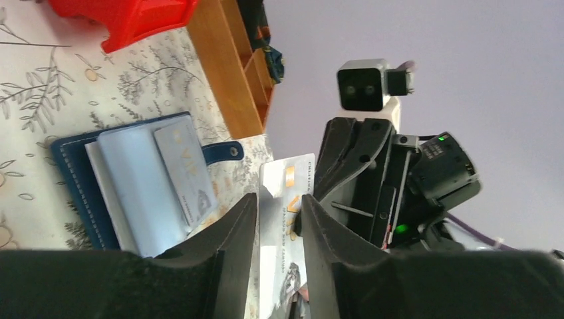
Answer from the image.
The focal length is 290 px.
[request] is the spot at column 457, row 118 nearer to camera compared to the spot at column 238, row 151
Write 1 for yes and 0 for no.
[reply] 0
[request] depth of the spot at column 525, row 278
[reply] Looks like 31mm.
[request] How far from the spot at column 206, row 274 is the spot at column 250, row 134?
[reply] Somewhere around 364mm.
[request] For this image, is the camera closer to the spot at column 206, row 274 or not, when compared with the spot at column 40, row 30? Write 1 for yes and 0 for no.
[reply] 1
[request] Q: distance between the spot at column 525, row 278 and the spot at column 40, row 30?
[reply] It comes to 217mm.
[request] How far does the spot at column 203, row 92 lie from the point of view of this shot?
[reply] Approximately 349mm.
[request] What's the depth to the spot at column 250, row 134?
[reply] Close to 408mm.
